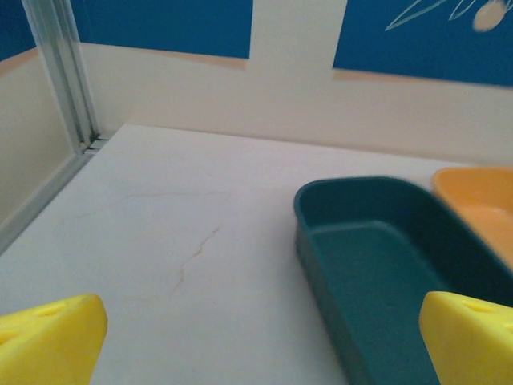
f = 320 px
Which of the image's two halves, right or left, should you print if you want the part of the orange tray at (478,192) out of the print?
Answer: left
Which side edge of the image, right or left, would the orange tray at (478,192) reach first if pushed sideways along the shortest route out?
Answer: right
